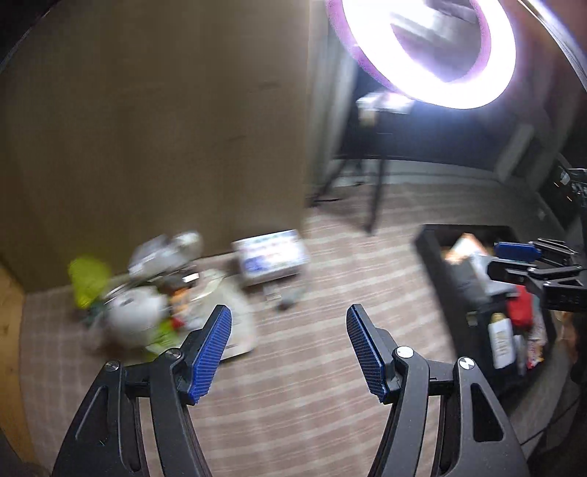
[request] How far are the surface at (207, 426) and the surface at (319, 87) from each other? Use a full sentence.
[reply] The surface at (207, 426) and the surface at (319, 87) are 0.440 m apart.
[request] Estimate depth: the surface at (351, 285). Use a full sentence.
[reply] From the lens, the surface at (351, 285) is about 0.283 m away.
[request] Does the surface at (319, 87) lie farther from the camera than the surface at (207, 426)?
[reply] Yes
[request] distance camera the surface at (389, 82)
Use a full sentence.
[reply] The distance between the lens and the surface at (389, 82) is 0.195 m.
[request] Let me know the depth of the surface at (411, 265). Use a full sentence.
[reply] The scene depth at the surface at (411, 265) is 0.311 m.
[request] Is the surface at (252, 129) at less than 0.1 m from the camera?
[reply] No
[request] Need depth of the surface at (176, 310) from the camera. Use a full sentence.
[reply] The distance between the camera and the surface at (176, 310) comes out to 0.213 m.
